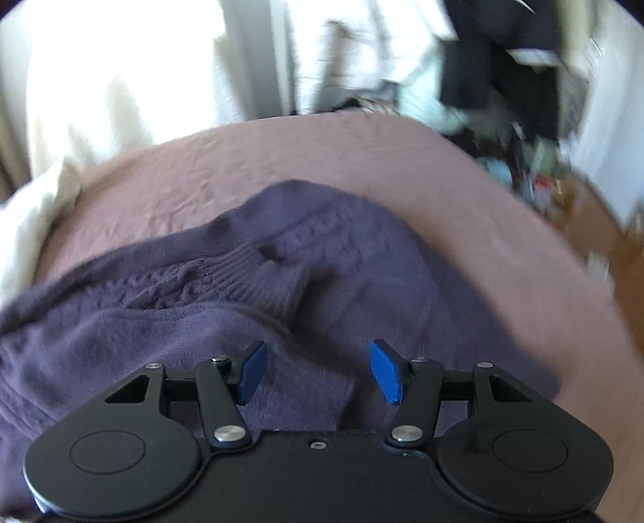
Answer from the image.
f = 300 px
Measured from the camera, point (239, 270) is 26.6 cm away.
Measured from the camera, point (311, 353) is 22.0 cm away.
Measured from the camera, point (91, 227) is 36.6 cm away.
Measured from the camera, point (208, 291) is 25.3 cm away.
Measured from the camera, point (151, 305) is 24.9 cm away.
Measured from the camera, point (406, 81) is 80.4 cm away.
